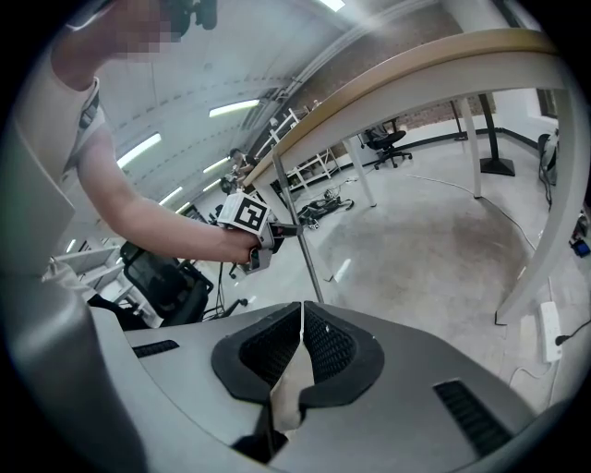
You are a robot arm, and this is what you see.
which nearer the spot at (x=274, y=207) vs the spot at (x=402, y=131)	The spot at (x=274, y=207).
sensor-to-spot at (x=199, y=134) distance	8.1 ft.
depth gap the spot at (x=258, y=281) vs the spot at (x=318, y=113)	3.6 ft.
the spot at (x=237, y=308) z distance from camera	3.7 ft.
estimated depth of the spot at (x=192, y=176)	13.5 ft.
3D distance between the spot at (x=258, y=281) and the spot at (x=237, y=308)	1.0 ft.
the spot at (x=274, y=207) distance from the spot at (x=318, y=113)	1.6 ft.
